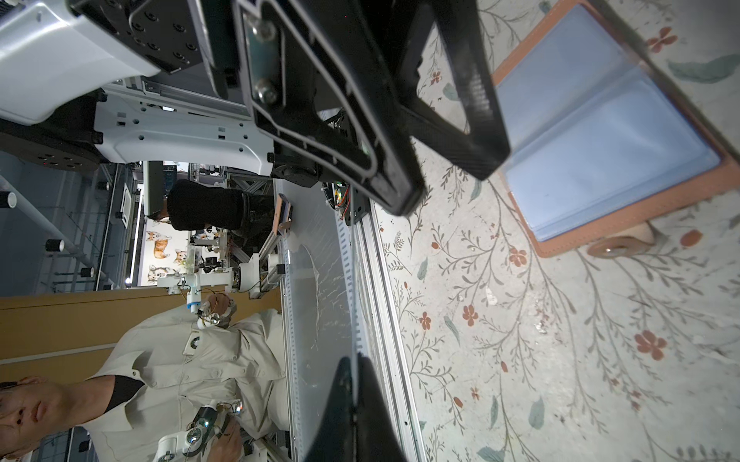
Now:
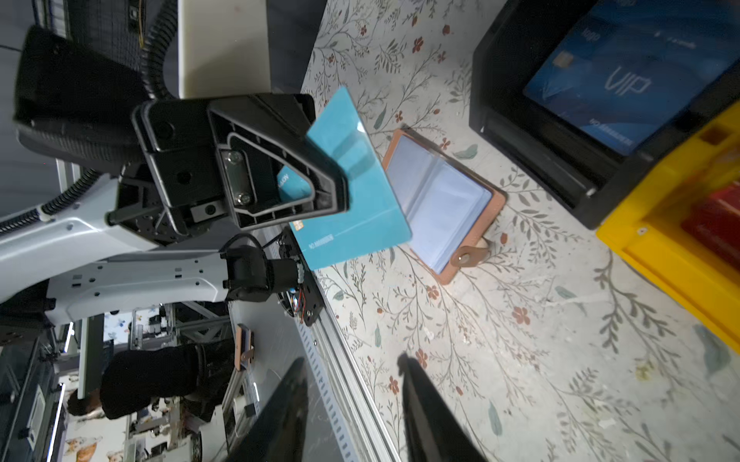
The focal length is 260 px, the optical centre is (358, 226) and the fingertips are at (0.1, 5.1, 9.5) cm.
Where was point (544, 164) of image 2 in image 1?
out of view
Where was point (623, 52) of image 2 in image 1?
out of view
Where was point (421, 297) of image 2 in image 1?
[498, 255]
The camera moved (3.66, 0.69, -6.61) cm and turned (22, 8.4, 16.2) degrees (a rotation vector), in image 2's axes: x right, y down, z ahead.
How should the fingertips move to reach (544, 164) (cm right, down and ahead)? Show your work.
Same point in image 1: out of view, so can't triangulate
Depth ≈ 17.6 cm
Right of the camera ≈ 12.7 cm
Down from the camera ≈ -3.9 cm
Offset = (right, down, depth) - fingertips = (12.7, -3.9, 17.6) - (0.1, 5.1, 9.5) = (12.6, -9.0, 8.1) cm
Between the fingers? no
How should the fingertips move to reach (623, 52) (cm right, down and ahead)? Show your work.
Same point in image 1: out of view, so can't triangulate
Depth ≈ 16.5 cm
Right of the camera ≈ 16.9 cm
Down from the camera ≈ -10.4 cm
Offset = (right, down, depth) - fingertips = (16.9, -10.4, 16.5) - (0.1, 5.1, 9.5) = (16.8, -15.5, 7.0) cm
Between the fingers? no
